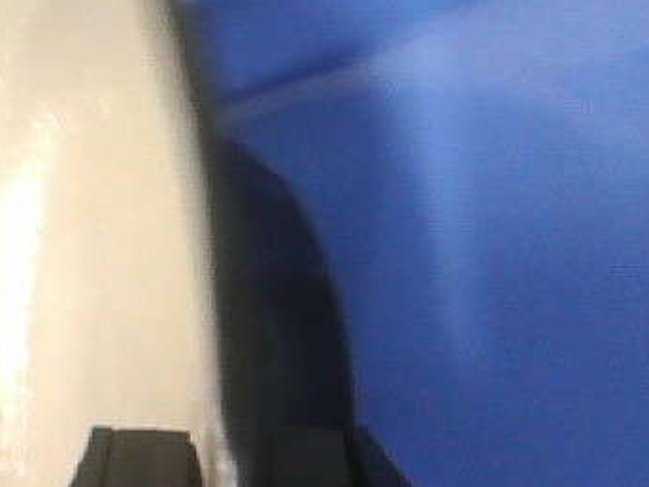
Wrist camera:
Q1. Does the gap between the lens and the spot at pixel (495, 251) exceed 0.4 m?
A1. nope

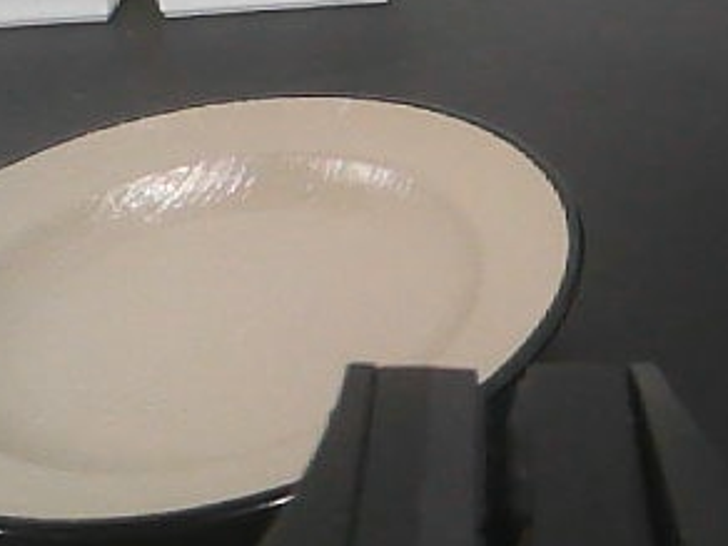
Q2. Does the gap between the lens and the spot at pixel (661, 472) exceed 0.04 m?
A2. yep

